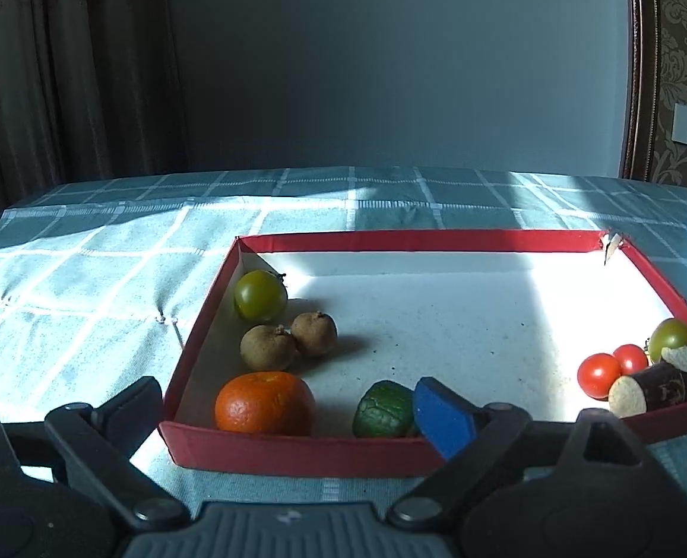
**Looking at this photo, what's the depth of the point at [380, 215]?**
17.6 inches.

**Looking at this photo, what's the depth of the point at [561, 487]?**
2.5 inches.

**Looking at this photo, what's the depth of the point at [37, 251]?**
15.0 inches.

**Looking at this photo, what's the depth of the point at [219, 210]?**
18.1 inches.

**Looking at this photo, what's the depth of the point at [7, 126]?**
25.2 inches.

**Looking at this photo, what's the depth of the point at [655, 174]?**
32.6 inches.

